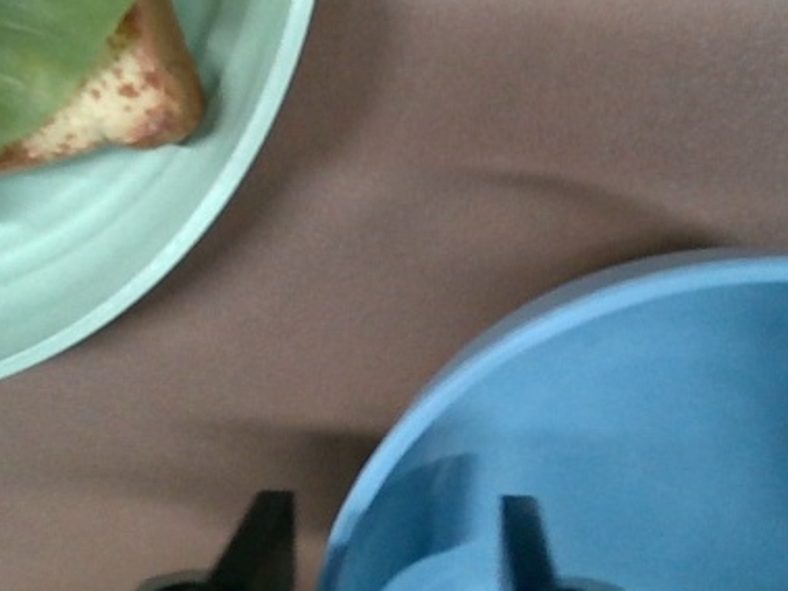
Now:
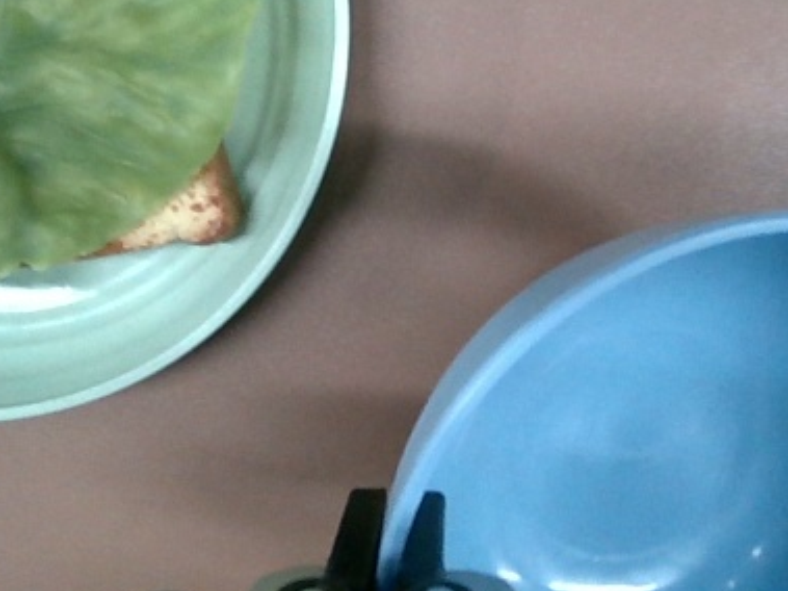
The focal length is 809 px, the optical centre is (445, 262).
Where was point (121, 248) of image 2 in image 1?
[26, 158]
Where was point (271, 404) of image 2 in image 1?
[271, 372]
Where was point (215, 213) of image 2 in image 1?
[154, 98]
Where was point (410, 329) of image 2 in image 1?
[456, 263]
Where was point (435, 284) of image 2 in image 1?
[488, 197]
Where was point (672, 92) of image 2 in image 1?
out of view
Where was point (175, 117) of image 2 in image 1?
out of view
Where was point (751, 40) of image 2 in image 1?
out of view
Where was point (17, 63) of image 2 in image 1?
out of view
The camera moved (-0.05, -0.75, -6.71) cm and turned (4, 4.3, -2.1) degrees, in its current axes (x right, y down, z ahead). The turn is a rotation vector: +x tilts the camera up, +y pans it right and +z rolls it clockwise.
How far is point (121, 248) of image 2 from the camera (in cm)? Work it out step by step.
In image 1: (26, 158)
Lens distortion: small
With the camera's turn undone = (26, 158) rotated by (-4, -4.3, 2.1) degrees = (-48, 195)
Parallax in x = -48 − 121 = -169 px
Pixels from centre = -48 − 445 = -493 px
Depth = (focal length × move right − pixels from centre × move ahead) / parallax = (809 × (-0.05) − (-493) × (-6.71)) / (-169) = (-40.45 − 3308.03) / (-169) = -3348.48 / (-169) = 19.8 cm
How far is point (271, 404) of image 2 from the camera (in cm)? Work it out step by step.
In image 1: (271, 372)
Lens distortion: small
With the camera's turn undone = (271, 372) rotated by (-4, -4.3, 2.1) degrees = (199, 425)
Parallax in x = 199 − 271 = -72 px
Pixels from centre = 199 − 445 = -246 px
Depth = (focal length × move right − pixels from centre × move ahead) / parallax = (809 × (-0.05) − (-246) × (-6.71)) / (-72) = (-40.45 − 1650.66) / (-72) = -1691.11 / (-72) = 23.5 cm
